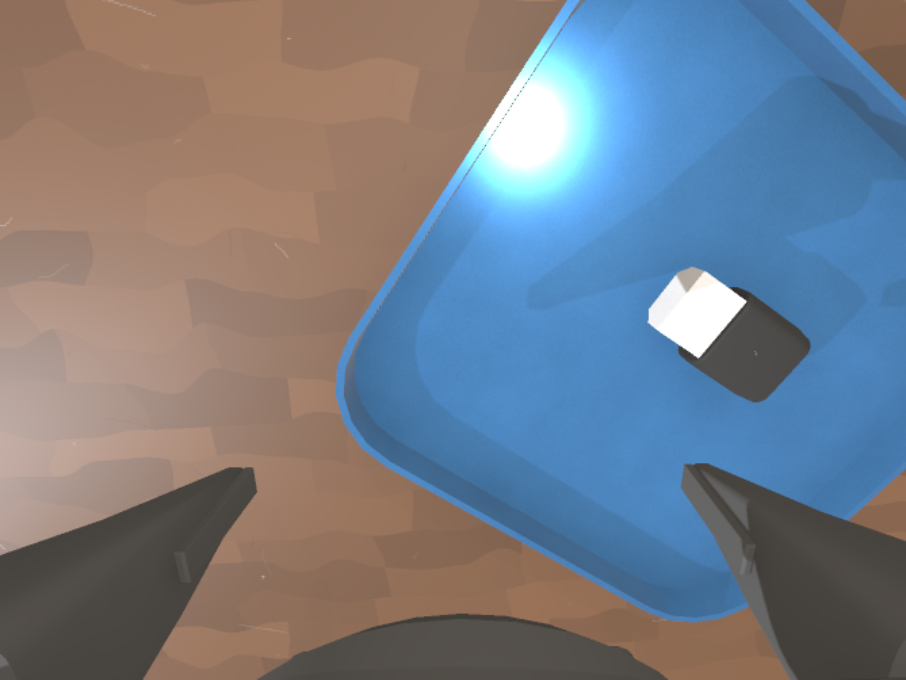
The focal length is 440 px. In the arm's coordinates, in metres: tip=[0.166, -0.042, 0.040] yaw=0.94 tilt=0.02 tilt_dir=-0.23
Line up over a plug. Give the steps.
Plug: at (729, 333)
Going straight down, the gripper lands at: (472, 394)
Error right in the picture ~ 0.078 m
Error up in the picture ~ 0.029 m
Picture right, in the arm's axes = (cos(yaw), sin(yaw)) = (cos(0.94), sin(0.94)) = (0.590, 0.808)
Picture up, in the arm's axes = (-sin(yaw), cos(yaw)) = (-0.808, 0.590)
Move = error right * picture right + error up * picture up = 0.078 * (0.590, 0.808) + 0.029 * (-0.808, 0.590) = (0.023, 0.080) m
Target = tip + move = (0.166, -0.042) + (0.023, 0.080) = (0.189, 0.038) m
Length of the move = sqrt(0.023**2 + 0.080**2) = 0.083 m
Lined up before the move (within 0.02 m)? 0.083 >= 0.02, so no
